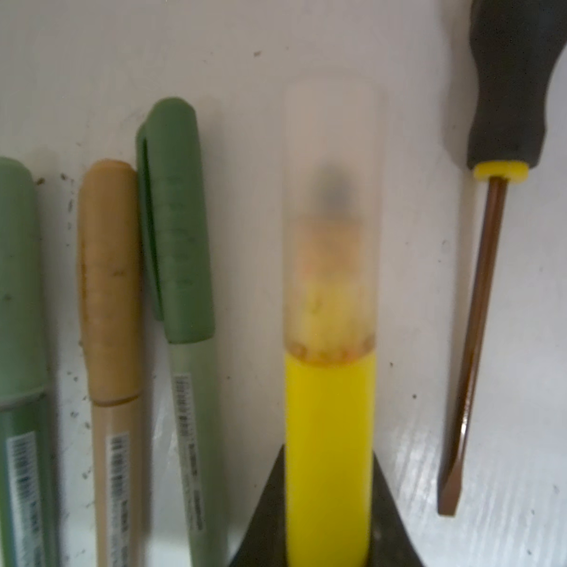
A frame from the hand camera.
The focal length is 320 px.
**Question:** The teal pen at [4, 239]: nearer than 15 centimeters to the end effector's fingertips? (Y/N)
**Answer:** Y

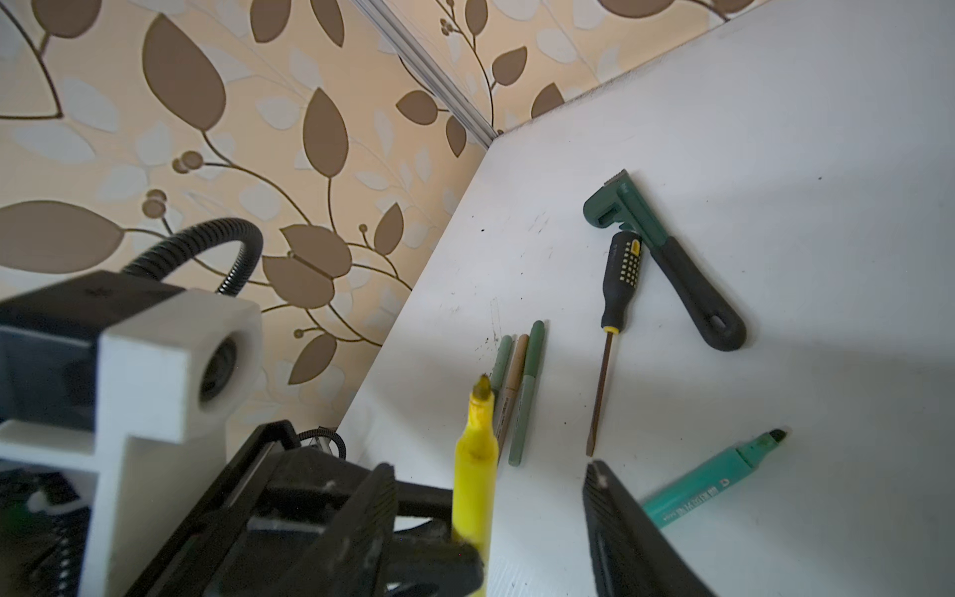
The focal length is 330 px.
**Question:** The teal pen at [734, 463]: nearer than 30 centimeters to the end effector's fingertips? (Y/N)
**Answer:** Y

